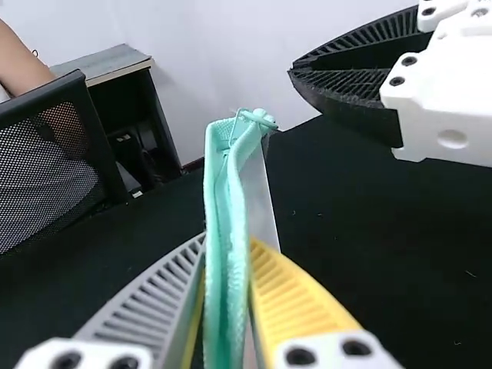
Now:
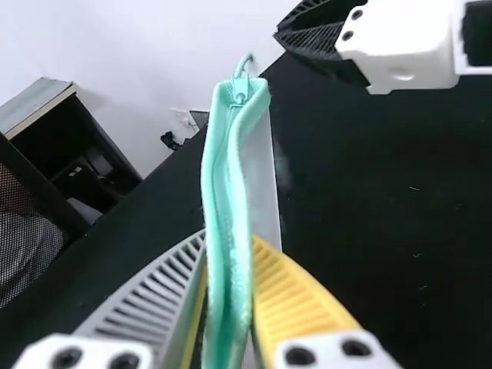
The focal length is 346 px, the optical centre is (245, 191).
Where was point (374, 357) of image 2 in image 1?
on the gripper
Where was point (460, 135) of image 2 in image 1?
out of view
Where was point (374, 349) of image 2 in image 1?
on the gripper
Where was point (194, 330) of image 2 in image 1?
on the gripper
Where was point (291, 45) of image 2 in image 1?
moved
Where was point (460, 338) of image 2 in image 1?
out of view
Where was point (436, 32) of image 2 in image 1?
out of view
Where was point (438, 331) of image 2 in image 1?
out of view
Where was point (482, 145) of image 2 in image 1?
out of view
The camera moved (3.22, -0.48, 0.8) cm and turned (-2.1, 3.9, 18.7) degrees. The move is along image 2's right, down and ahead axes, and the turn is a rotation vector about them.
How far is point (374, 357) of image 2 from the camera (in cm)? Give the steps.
Same point in image 1: it moves with the camera, so can't triangulate
Depth: about 7.9 cm
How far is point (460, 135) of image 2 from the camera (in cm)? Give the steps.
Same point in image 1: out of view, so can't triangulate
Depth: about 33.4 cm
